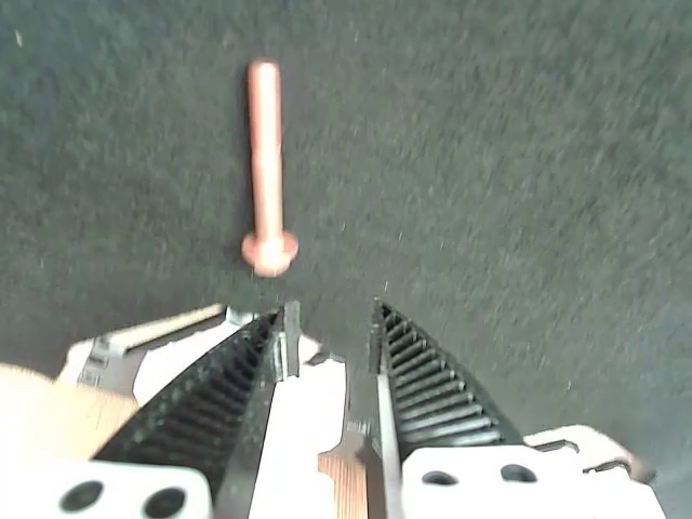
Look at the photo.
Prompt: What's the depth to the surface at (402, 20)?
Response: 13.6 cm

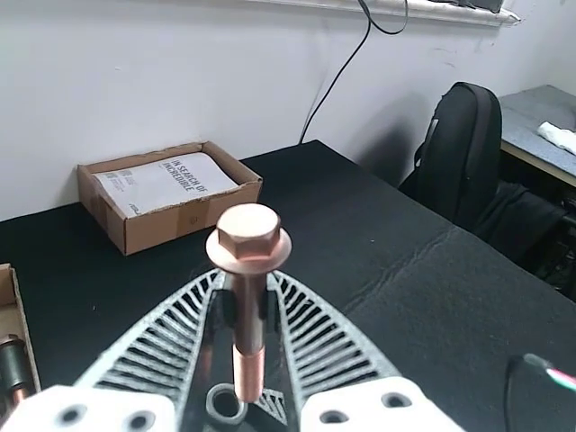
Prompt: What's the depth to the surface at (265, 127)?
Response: 70.1 cm

